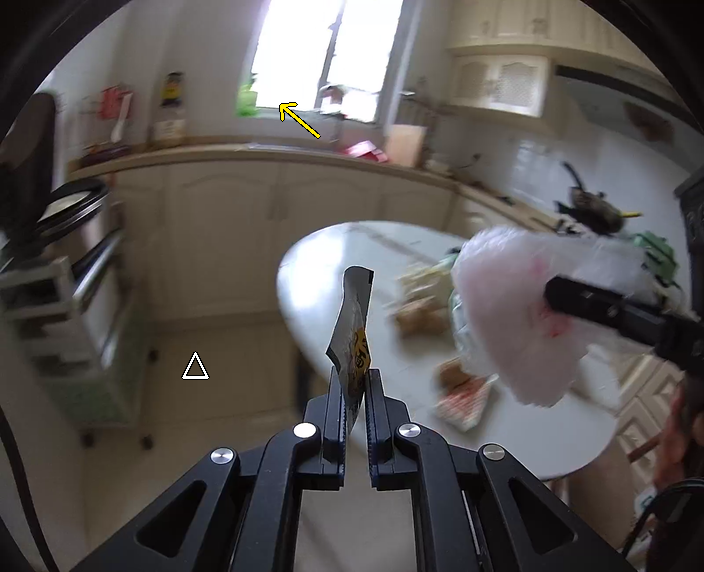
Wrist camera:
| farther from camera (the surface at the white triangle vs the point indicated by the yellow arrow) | The point indicated by the yellow arrow. |
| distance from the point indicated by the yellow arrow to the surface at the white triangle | 1473 mm. |
